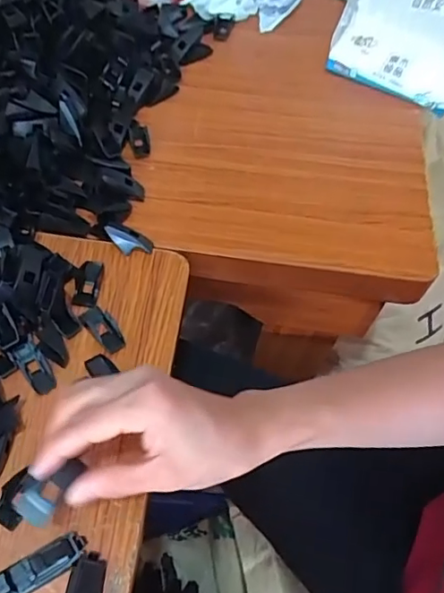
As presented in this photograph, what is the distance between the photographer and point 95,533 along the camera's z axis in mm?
301

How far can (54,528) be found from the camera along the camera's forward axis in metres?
0.297

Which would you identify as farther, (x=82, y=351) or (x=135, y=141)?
(x=135, y=141)

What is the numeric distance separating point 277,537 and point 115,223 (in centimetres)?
32.6

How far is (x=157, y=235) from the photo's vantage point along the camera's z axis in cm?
45.6

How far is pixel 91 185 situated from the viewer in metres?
0.467

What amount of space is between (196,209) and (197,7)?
29.8cm

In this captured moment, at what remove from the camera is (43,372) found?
358 mm

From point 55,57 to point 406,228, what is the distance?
350mm

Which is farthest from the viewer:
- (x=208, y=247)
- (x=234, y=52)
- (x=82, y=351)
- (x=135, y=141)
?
(x=234, y=52)

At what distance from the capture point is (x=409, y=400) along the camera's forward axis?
1.100 feet

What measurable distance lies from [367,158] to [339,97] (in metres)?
0.085

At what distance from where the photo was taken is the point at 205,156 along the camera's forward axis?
0.522 meters

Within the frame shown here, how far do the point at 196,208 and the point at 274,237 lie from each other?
73mm

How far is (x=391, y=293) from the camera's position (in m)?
0.467

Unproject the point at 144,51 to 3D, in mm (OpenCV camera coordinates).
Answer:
(-86, -242, 576)

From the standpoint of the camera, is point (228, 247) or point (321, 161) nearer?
point (228, 247)

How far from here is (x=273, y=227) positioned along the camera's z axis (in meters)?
0.471

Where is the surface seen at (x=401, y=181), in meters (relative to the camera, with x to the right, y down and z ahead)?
(0.154, -0.096, 0.524)

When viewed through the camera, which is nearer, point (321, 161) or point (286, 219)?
point (286, 219)

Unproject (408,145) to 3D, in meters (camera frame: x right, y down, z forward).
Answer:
(0.167, -0.133, 0.553)

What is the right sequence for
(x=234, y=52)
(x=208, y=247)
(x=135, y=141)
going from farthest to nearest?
(x=234, y=52)
(x=135, y=141)
(x=208, y=247)

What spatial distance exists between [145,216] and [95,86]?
15.5 cm
